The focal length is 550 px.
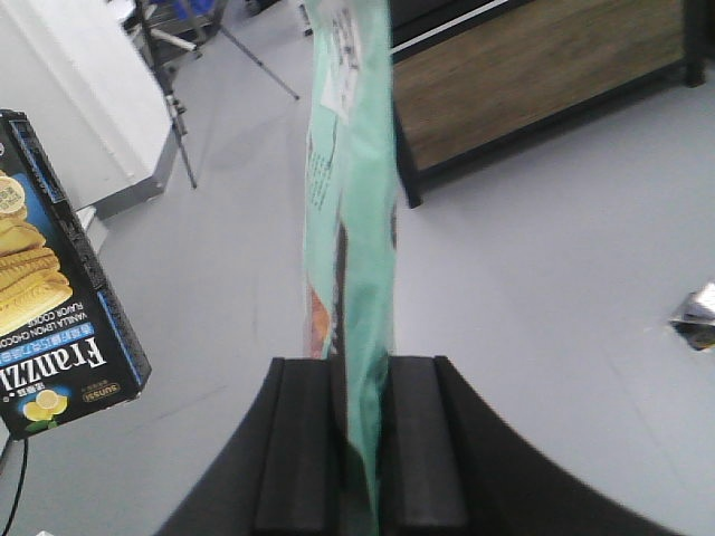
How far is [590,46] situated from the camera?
70.23 inches

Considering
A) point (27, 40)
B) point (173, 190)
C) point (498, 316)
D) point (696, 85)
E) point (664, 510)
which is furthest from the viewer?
point (173, 190)

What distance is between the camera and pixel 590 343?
1385 mm

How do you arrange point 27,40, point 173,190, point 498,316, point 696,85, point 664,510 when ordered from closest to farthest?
point 664,510 → point 498,316 → point 696,85 → point 27,40 → point 173,190

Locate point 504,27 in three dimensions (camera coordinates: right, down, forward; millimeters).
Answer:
(457, -683, 1704)

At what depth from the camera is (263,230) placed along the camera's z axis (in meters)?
2.54

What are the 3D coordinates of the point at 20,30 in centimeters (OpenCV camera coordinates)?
(-150.0, -99.1, 251.3)

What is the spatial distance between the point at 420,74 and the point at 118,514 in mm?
1526

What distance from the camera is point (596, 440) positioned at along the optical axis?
121.7cm

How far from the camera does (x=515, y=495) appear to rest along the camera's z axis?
0.238 ft

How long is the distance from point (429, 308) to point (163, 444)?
870 mm

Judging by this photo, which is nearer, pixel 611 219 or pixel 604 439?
pixel 604 439

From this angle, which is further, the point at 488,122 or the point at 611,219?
the point at 488,122

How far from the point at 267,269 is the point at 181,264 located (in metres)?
0.46

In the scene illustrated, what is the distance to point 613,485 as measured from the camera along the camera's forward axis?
1137 millimetres

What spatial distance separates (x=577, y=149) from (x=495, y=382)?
94.5 centimetres

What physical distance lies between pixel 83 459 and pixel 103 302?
1.49 meters

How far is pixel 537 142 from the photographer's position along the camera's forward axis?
204.3cm

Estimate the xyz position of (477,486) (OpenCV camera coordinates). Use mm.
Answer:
(17, 32, 77)

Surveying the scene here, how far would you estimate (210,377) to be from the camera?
1.91 meters

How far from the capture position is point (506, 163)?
2035 mm

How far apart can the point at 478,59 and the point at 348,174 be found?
1805mm

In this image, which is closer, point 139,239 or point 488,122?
point 488,122
